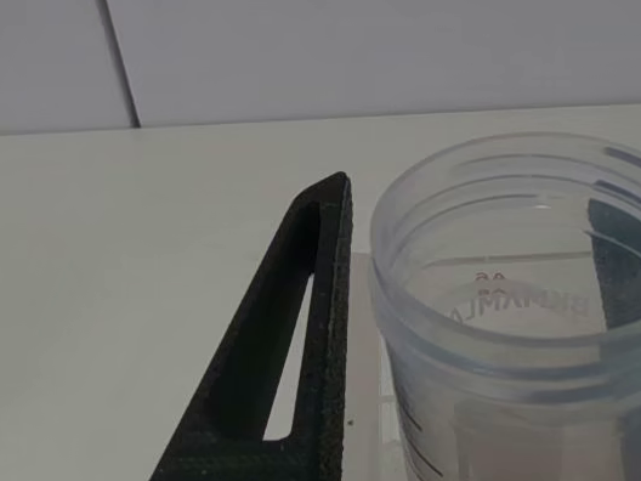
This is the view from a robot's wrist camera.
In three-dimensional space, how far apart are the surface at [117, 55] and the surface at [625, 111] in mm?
207
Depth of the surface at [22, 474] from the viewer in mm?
213
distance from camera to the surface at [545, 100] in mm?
321
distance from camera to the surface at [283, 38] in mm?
309
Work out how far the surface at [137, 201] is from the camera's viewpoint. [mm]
299
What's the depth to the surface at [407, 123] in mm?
322
